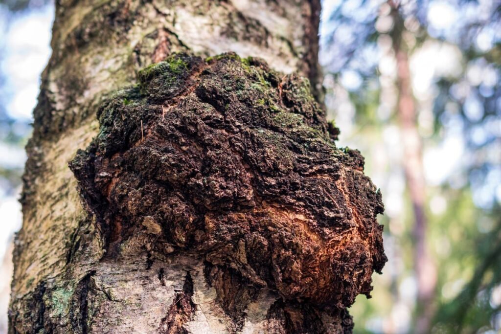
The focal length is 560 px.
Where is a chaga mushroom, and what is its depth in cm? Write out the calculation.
Position in the image: (235, 179)
Edge pixels: (100, 108), (385, 258)
Apparent size = √((385 - 100)² + (258 - 108)²) = 322 px
Actual size ≈ 30.0 cm
Depth = focal length × actual size / apparent size = 560 × 30.0 / 322 = 52.2 cm
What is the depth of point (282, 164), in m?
0.515
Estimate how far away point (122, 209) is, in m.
0.522
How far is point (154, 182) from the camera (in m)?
0.512
